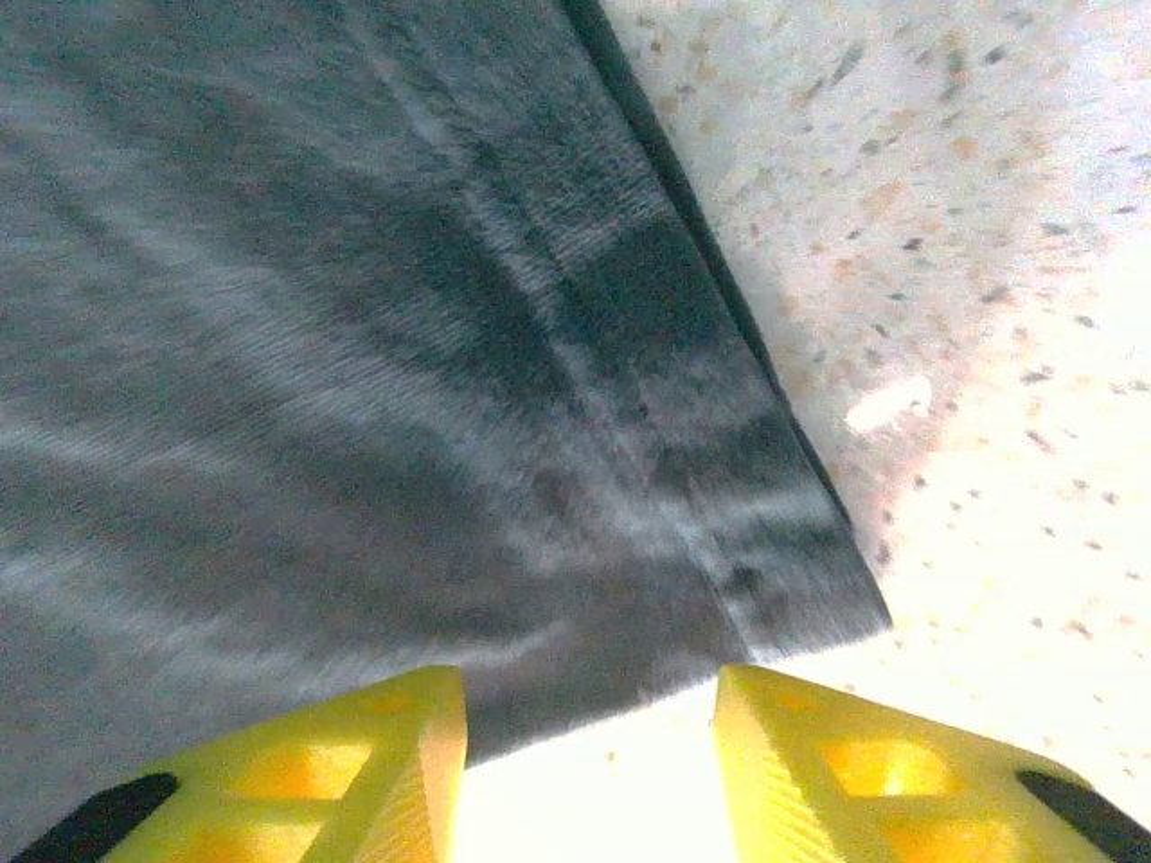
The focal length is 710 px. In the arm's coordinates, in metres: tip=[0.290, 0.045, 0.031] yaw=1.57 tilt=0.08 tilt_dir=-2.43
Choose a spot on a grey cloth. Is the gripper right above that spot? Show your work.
Grey cloth: at (385, 387)
Where the gripper would land: (595, 588)
Gap right in the image ≈ -0.030 m
Gap up in the image ≈ 0.035 m
Image right, in the arm's axes = (cos(yaw), sin(yaw)) = (cos(1.57), sin(1.57)) = (0.001, 1.000)
Image up, in the arm's axes = (-sin(yaw), cos(yaw)) = (-1.000, 0.001)
Move = gap right × image right + gap up × image up = -0.030 × (0.001, 1.000) + 0.035 × (-1.000, 0.001) = (-0.035, -0.030) m
New position = tip + move = (0.290, 0.045) + (-0.035, -0.030) = (0.255, 0.015) m
Distance to move = √((-0.035)² + (-0.030)²) = 0.046 m
Lined up (within 0.02 m)? 0.046 ≥ 0.02, so no
